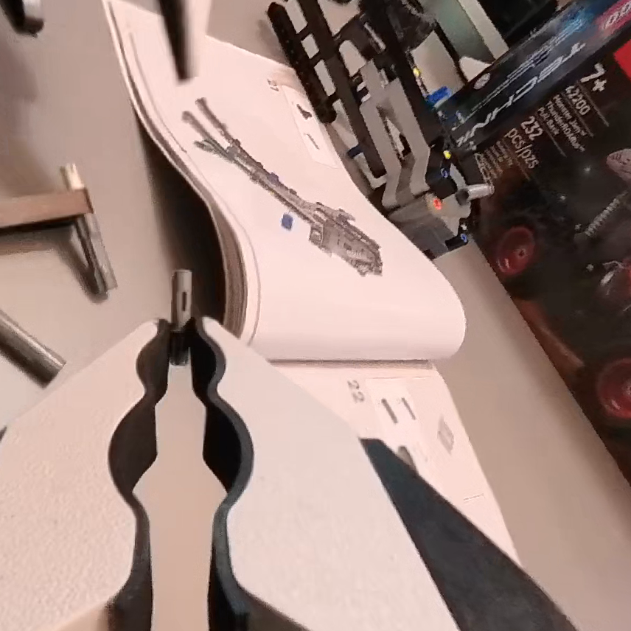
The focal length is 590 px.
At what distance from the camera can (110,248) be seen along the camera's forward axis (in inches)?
7.67

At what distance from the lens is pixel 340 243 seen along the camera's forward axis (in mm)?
246

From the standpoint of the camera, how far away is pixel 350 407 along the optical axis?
0.766 feet

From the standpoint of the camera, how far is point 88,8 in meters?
0.25

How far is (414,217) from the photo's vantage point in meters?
0.31

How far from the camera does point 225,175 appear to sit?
0.23 metres

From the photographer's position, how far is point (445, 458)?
0.859 ft

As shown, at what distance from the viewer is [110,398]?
0.316ft

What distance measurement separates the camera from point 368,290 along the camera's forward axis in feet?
0.78

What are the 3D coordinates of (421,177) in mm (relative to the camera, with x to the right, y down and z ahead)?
(46, -64, 316)

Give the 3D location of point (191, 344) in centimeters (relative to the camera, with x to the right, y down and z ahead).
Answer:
(-2.8, 0.7, 12.7)
